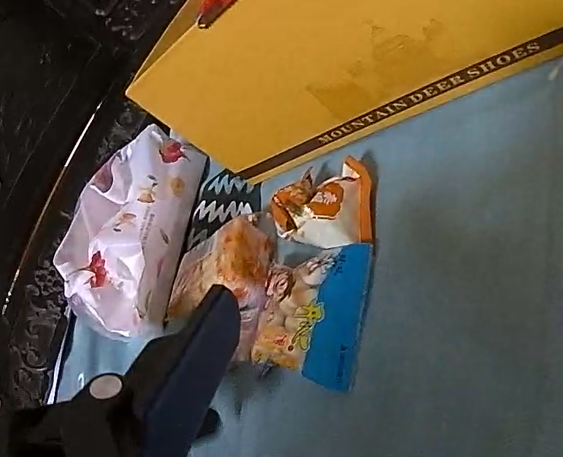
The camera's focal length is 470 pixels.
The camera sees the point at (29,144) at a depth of 486mm.
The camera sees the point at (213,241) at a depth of 299mm.
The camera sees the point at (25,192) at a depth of 476mm.
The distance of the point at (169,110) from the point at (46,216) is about 277mm.
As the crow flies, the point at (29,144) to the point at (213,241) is 332mm.
